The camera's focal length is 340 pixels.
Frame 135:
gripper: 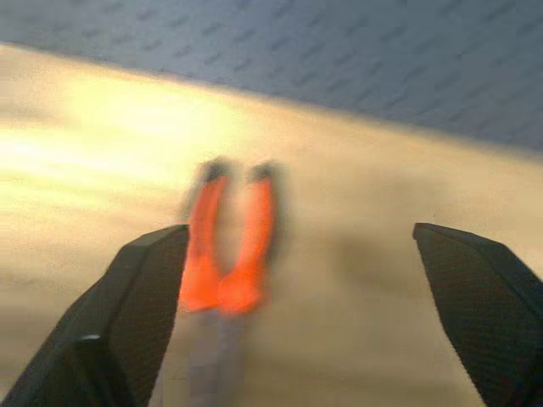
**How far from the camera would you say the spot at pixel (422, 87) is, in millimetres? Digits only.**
230

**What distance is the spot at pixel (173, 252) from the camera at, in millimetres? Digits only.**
91

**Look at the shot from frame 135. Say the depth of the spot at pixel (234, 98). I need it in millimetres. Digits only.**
266

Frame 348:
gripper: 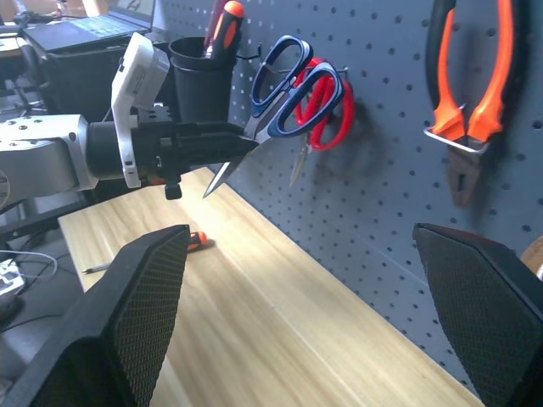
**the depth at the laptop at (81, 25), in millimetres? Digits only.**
836

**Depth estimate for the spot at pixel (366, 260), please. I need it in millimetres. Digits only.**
389

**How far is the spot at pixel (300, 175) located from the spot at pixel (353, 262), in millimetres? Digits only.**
127

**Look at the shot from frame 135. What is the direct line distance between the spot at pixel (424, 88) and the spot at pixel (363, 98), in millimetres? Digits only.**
41

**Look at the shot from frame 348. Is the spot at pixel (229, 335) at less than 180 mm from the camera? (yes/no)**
No.

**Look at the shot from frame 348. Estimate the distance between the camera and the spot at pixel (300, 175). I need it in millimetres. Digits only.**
433

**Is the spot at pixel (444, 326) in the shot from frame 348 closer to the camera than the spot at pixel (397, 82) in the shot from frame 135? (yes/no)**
Yes.

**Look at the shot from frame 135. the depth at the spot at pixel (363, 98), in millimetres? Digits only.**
246

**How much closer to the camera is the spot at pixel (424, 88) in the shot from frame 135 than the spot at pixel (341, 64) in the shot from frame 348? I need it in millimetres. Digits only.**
83

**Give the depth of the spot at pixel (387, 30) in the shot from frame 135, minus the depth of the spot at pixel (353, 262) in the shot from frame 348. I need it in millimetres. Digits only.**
-208

